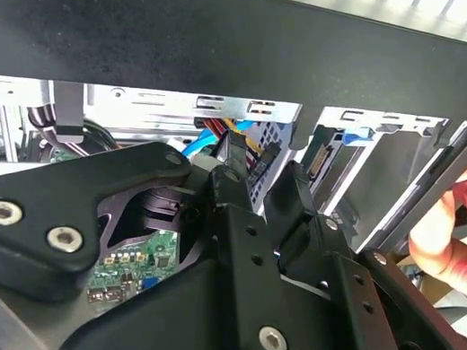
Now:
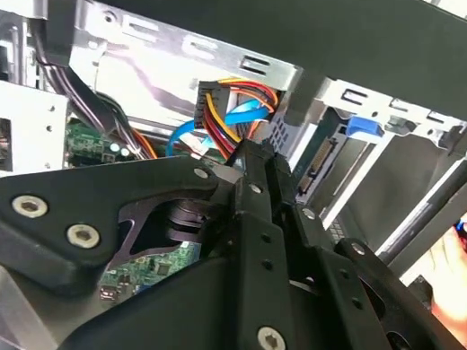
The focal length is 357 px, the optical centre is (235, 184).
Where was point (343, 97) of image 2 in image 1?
[342, 118]
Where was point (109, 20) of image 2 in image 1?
[118, 95]
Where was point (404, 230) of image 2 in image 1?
[396, 210]
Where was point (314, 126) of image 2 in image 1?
[310, 136]
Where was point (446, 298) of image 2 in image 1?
[423, 236]
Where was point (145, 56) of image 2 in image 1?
hidden
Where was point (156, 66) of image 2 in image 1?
hidden
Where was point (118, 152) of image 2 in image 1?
hidden
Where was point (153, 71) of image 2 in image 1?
hidden
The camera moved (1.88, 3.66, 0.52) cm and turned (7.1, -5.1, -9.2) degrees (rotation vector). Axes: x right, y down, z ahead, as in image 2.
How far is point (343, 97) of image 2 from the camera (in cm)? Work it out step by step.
Match in image 1: (342, 118)
Lens distortion: small
Without the rotation = (342, 118) rotated by (-7.1, 5.1, 9.2) degrees = (382, 182)
Parallax in y = 182 − 97 = 85 px
Pixels from centre = 182 − 184 = -2 px
Depth = (focal length × move down − pixels from centre × move ahead) ÷ parallax = (357 × 3.66 − (-2) × 0.52) ÷ 85 = (1306.62 − (-1.04)) ÷ 85 = 1307.66 ÷ 85 = 15.4 cm
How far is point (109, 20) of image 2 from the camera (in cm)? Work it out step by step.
Match in image 1: (118, 95)
Lens distortion: small
Without the rotation = (118, 95) rotated by (-7.1, 5.1, 9.2) degrees = (166, 128)
Parallax in y = 128 − 20 = 108 px
Pixels from centre = 128 − 184 = -56 px
Depth = (focal length × move down − pixels from centre × move ahead) ÷ parallax = (357 × 3.66 − (-56) × 0.52) ÷ 108 = (1306.62 − (-29.12)) ÷ 108 = 1335.74 ÷ 108 = 12.4 cm
